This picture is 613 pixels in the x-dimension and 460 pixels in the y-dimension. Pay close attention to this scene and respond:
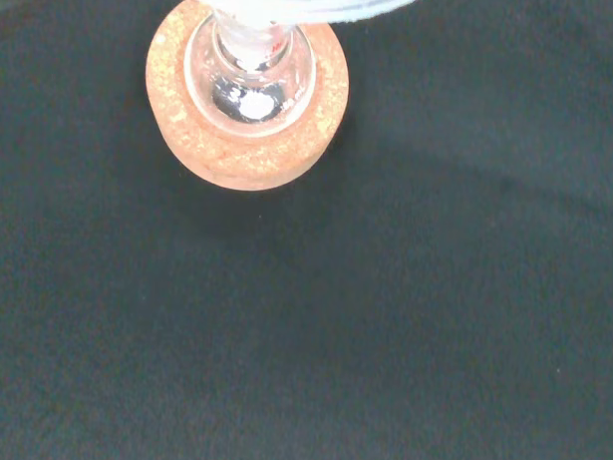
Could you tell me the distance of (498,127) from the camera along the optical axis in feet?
0.917

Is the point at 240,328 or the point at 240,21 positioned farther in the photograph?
the point at 240,328

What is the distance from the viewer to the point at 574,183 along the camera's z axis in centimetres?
28.0

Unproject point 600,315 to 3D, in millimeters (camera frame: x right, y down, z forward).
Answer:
(131, 38, 273)

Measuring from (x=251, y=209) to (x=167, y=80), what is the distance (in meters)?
0.062

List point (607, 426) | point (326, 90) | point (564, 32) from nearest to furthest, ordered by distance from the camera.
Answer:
point (326, 90) → point (607, 426) → point (564, 32)

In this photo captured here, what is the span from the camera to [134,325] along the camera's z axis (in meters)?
0.245

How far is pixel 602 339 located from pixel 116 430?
21.0 centimetres

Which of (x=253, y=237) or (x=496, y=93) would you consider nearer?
(x=253, y=237)

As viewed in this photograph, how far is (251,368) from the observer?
0.249 metres

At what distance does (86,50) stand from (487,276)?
0.197m

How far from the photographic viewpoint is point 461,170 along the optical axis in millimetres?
274

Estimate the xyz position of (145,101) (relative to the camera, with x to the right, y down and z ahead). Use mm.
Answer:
(-68, -54, 259)

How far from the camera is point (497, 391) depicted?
26.1 centimetres

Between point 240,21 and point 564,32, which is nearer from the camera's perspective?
point 240,21

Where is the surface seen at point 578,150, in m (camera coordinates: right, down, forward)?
(0.126, -0.037, 0.283)

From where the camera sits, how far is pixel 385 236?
265mm

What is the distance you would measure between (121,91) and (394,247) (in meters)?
0.133

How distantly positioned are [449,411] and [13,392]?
17.4cm

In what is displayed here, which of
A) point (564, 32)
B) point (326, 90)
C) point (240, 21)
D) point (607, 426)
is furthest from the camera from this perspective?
point (564, 32)

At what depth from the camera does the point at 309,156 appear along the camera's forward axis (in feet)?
0.777

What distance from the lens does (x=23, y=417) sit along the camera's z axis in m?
0.234

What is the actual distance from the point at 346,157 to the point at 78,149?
112 millimetres
